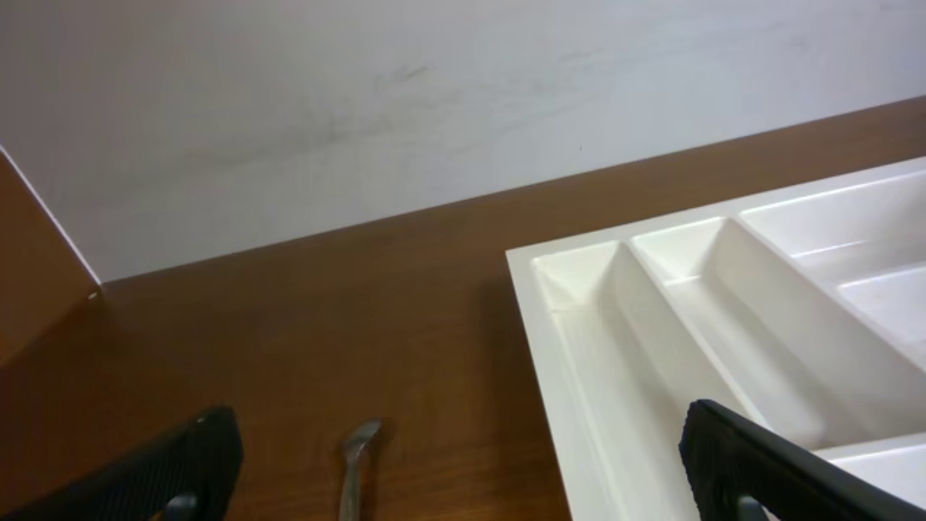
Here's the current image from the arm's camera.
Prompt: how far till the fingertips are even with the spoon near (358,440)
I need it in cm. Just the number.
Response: 15.8

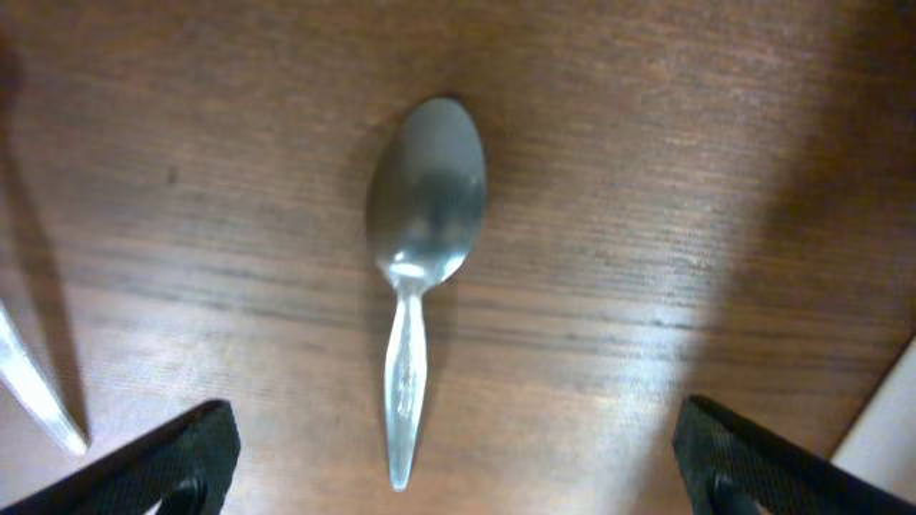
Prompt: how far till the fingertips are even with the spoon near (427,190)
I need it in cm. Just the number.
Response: 3.3

